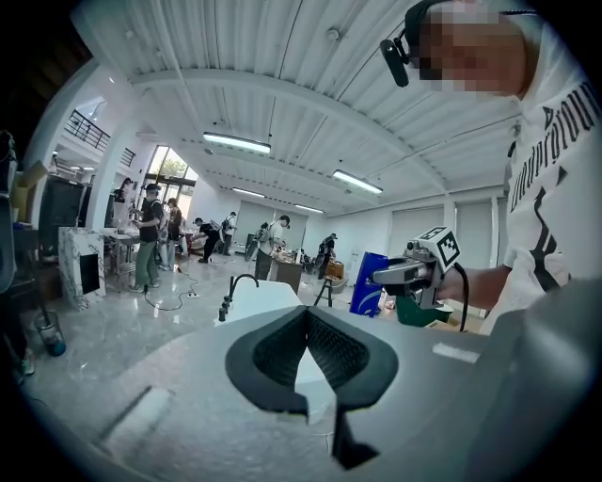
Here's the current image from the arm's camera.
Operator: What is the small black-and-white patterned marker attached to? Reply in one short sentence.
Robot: The marker is on the metallic device held by the person on the right.
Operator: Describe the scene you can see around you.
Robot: You are in a large, bright indoor space with a white ceiling, long ceiling lights and a shiny floor. Several people are standing or bending over around the room, some of them near tables. Close by on the right, someone in a white shirt with dark lettering is holding a metallic device with a cable.
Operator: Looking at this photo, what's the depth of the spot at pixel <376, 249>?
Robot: The spot at pixel <376, 249> lies at roughly 4.17 metres from the camera.
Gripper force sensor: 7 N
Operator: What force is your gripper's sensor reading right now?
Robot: It reads 7 N.
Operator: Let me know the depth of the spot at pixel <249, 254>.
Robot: The range from the camera to the spot at pixel <249, 254> is 2.65 metres.
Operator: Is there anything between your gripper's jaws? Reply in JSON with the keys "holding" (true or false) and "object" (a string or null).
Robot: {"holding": false, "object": null}
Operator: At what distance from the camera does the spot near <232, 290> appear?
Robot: By my estimate, the spot near <232, 290> is 1.12 metres from the camera.
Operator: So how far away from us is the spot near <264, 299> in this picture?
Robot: The photo places the spot near <264, 299> at a depth of 1.37 metres.
